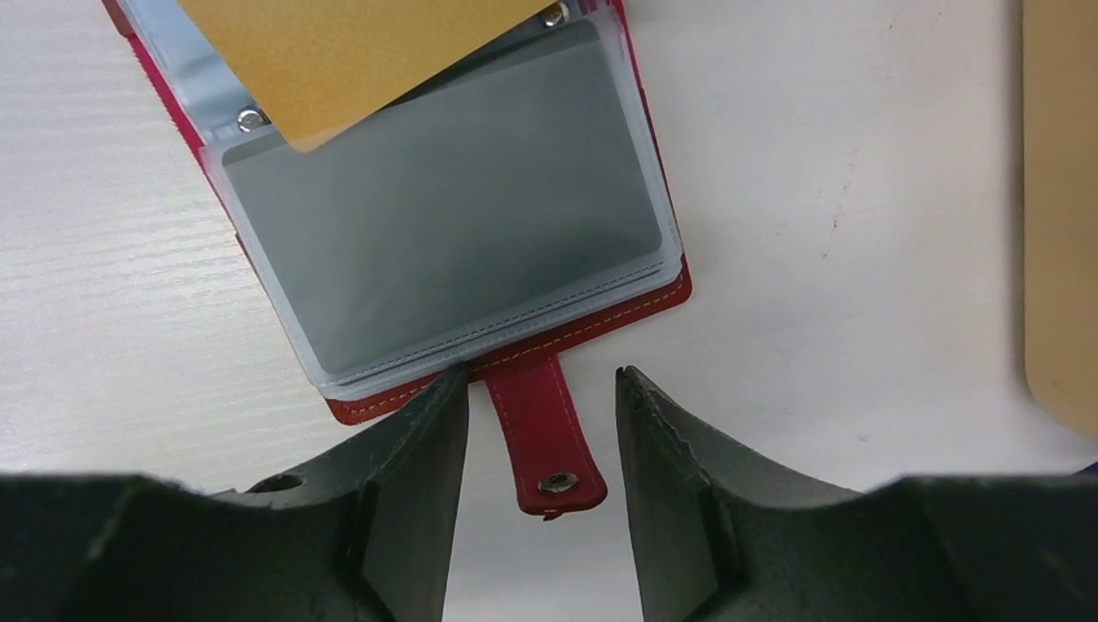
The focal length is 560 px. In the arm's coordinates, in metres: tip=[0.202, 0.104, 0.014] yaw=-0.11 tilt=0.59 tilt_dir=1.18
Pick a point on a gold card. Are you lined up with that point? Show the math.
Gold card: pixel (325, 57)
Where the gripper would land: (540, 375)
Error right in the picture ≈ -0.044 m
Error up in the picture ≈ 0.077 m
Picture right, in the arm's axes = (cos(yaw), sin(yaw)) = (cos(-0.11), sin(-0.11)) = (0.994, -0.110)
Picture up, in the arm's axes = (-sin(yaw), cos(yaw)) = (0.110, 0.994)
Move = error right × picture right + error up × picture up = -0.044 × (0.994, -0.110) + 0.077 × (0.110, 0.994) = (-0.035, 0.081) m
Target = tip + move = (0.202, 0.104) + (-0.035, 0.081) = (0.167, 0.185) m
Length of the move = √((-0.035)² + 0.081²) = 0.088 m
Lined up (within 0.02 m)? 0.088 ≥ 0.02, so no
